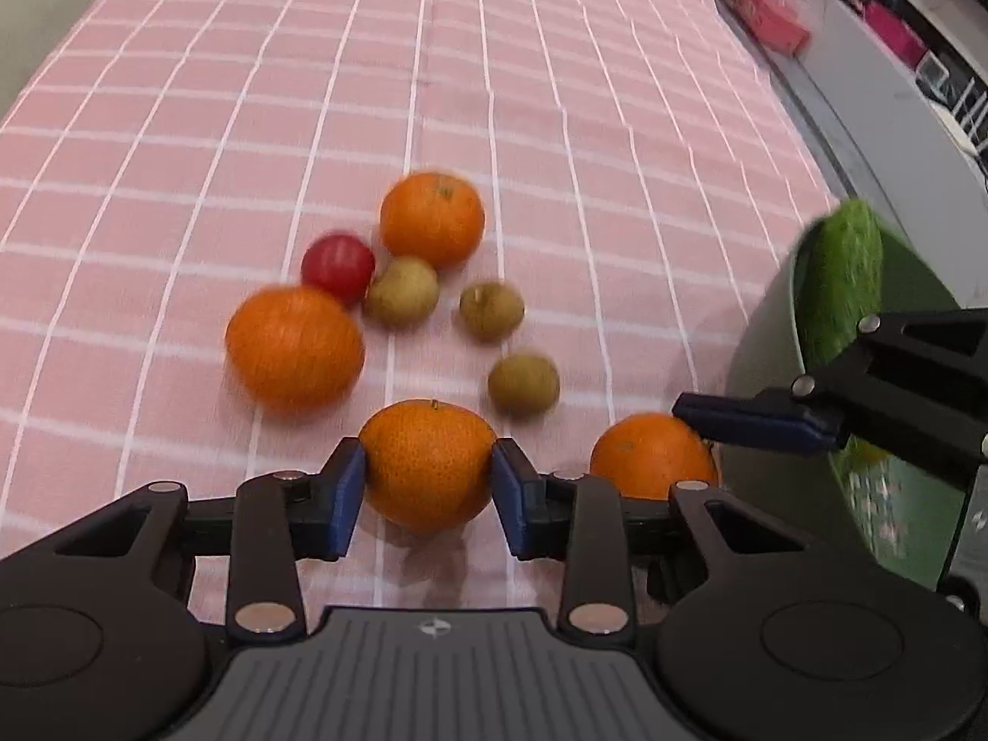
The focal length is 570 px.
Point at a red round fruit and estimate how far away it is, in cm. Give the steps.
Position in the image: (339, 264)
Edges: (308, 248), (370, 281)
Span in the image = √((370 - 308)² + (281 - 248)²) = 70 px
Real span ≈ 2.7 cm
Distance from the camera = focal length × real span / span in the image = 570 × 2.7 / 70 = 22.0 cm
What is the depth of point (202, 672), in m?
0.047
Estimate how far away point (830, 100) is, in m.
1.466
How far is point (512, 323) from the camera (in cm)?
22.3
